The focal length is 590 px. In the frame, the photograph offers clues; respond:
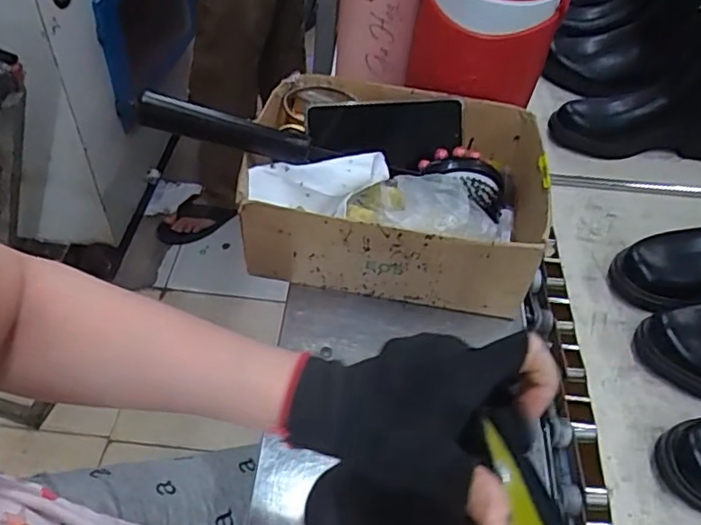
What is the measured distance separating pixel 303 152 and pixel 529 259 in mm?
219

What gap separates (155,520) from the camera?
17.15 inches

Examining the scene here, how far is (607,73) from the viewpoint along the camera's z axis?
0.86 meters

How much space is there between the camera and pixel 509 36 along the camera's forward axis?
569mm

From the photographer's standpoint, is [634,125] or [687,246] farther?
[634,125]

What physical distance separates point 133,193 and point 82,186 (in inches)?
9.16

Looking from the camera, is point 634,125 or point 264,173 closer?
point 264,173

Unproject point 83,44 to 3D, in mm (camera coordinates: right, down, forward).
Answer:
(-568, -463, 1249)

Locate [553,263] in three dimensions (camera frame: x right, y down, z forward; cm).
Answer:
(22.3, 0.1, 64.7)

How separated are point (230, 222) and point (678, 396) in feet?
3.77

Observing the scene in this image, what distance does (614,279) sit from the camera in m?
0.61

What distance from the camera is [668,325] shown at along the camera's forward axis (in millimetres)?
547

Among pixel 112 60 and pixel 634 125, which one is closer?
pixel 634 125

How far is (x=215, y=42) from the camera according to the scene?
1.24 metres

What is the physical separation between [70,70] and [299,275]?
103.3cm

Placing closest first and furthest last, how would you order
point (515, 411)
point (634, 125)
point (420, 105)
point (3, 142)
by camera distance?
point (515, 411) → point (420, 105) → point (634, 125) → point (3, 142)

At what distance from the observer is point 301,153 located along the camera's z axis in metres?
0.53

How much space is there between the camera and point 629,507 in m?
0.48

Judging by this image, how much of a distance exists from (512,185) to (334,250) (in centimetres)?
23.1

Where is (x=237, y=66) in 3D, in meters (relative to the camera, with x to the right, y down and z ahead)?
(-0.247, -0.430, 1.287)

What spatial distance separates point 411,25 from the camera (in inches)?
25.44

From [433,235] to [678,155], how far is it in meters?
0.48

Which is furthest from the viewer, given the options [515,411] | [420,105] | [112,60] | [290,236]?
[112,60]
